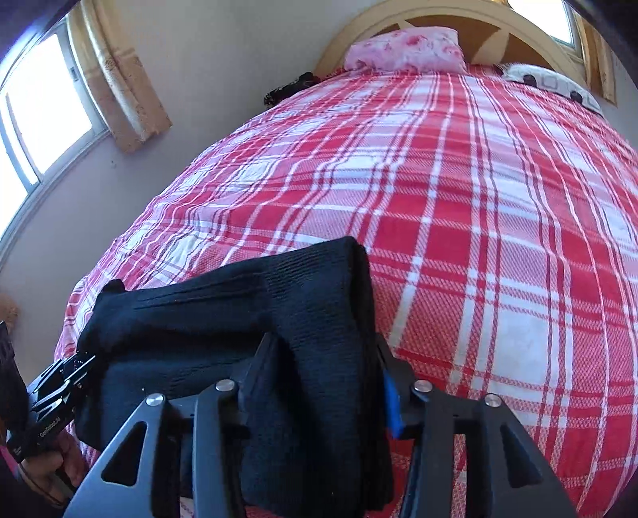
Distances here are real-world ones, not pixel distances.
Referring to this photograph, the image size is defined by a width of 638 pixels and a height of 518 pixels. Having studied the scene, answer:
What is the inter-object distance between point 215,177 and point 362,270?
0.363 metres

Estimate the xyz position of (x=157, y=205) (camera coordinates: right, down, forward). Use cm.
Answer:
(-31.3, -13.0, 37.7)

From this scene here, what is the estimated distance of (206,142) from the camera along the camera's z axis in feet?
3.993

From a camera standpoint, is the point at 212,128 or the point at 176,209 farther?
the point at 212,128

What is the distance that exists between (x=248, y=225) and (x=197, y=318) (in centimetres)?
14.1

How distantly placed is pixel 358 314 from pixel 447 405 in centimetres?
5.2

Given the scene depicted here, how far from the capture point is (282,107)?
629mm

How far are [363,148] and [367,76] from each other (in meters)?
0.824

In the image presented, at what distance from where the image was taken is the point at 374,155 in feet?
0.846

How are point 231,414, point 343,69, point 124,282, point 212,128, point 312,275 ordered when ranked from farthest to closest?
point 212,128, point 343,69, point 124,282, point 312,275, point 231,414

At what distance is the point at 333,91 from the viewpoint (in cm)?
63.5

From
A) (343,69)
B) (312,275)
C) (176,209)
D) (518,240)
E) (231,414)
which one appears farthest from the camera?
(343,69)

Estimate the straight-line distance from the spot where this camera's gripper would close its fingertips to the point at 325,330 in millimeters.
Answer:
35

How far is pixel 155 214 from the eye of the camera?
356 mm

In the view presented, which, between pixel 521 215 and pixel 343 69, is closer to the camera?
pixel 521 215

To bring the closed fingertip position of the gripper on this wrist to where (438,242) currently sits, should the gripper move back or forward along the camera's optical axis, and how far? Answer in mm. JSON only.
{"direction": "forward", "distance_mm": 38}

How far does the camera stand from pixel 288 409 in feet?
0.308

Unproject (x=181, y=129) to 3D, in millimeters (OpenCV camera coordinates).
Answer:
(-798, -825, 1046)

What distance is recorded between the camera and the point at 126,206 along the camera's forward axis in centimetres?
92.2

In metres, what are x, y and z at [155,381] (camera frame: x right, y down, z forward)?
(-0.108, 0.069, 0.121)

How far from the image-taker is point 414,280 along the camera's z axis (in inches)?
6.14

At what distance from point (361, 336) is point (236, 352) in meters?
0.071

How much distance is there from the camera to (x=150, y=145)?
0.924m

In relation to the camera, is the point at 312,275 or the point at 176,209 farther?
the point at 176,209

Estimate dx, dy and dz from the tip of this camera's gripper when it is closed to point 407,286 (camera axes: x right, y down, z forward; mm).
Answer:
(55, -29, 26)

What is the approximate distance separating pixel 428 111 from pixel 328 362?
45.5cm

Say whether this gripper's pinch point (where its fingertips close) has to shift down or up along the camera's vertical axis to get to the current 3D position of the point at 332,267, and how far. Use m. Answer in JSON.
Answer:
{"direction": "up", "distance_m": 0.039}
